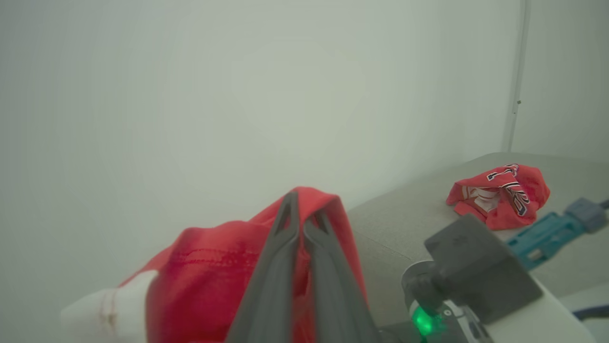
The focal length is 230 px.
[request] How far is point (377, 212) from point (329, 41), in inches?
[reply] 19.3 in
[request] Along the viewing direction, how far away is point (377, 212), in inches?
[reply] 24.9 in
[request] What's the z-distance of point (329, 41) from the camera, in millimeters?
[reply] 630 mm
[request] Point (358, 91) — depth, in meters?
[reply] 0.737 m
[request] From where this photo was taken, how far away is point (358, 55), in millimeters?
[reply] 697 mm
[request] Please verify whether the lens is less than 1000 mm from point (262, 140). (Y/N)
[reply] Y
